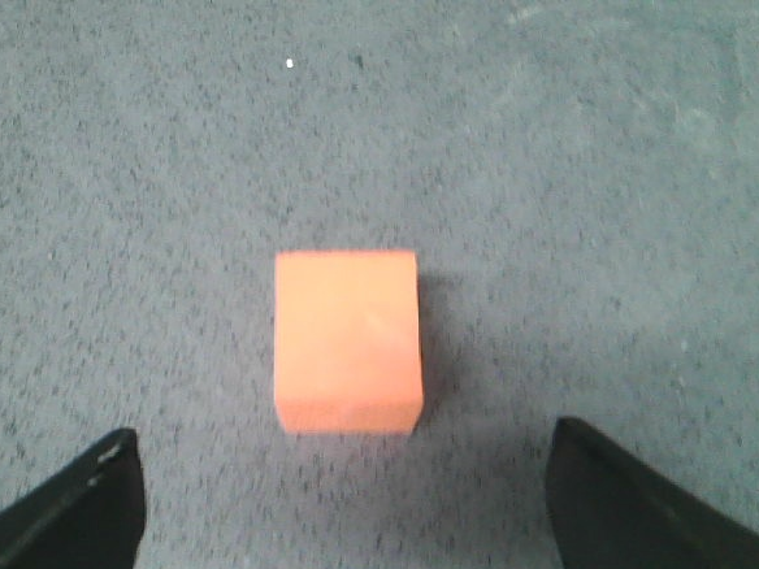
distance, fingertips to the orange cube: 13 centimeters
